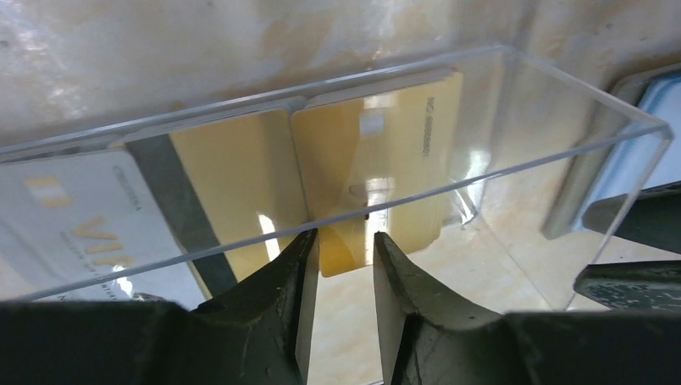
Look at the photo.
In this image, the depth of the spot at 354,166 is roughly 13.4 cm.
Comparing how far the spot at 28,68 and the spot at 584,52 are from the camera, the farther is the spot at 584,52.
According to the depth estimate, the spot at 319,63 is 11.8 cm from the camera.
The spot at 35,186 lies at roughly 11.6 cm from the camera.
